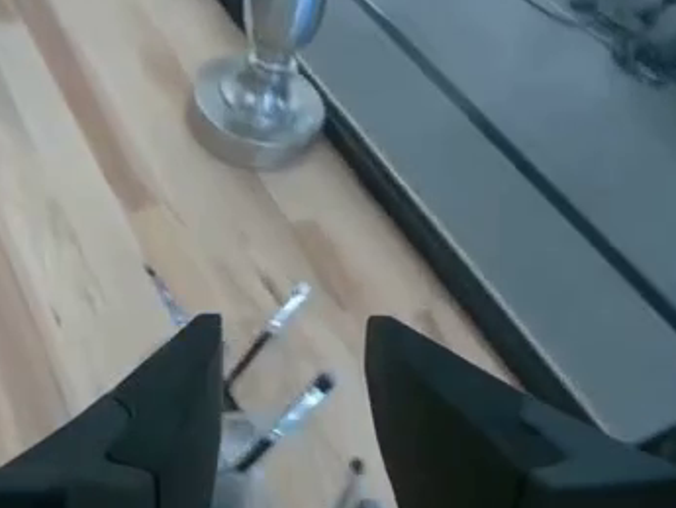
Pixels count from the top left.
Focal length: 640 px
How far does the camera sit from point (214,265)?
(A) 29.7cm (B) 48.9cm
B

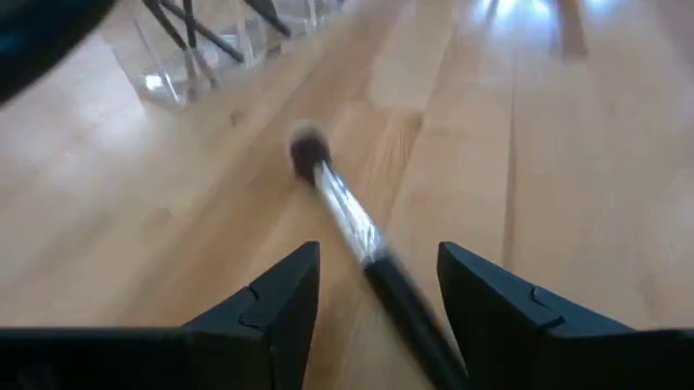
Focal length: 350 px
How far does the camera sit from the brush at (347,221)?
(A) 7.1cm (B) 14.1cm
B

